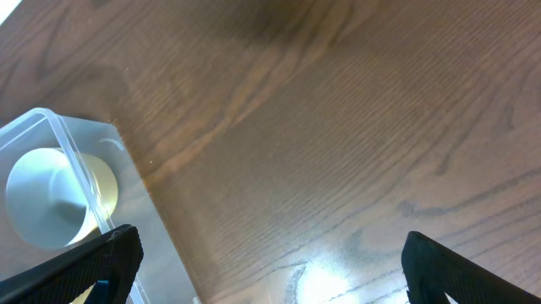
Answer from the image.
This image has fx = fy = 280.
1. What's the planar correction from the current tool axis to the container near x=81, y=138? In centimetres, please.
21.6 cm to the left, 4.5 cm down
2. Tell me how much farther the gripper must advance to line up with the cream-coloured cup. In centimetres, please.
21.1 cm
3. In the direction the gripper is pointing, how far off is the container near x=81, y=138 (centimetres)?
21.8 cm
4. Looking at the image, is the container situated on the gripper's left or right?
left
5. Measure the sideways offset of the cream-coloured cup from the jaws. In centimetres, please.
28.2 cm to the left
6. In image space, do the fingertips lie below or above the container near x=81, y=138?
below
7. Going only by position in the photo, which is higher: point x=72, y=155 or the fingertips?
point x=72, y=155
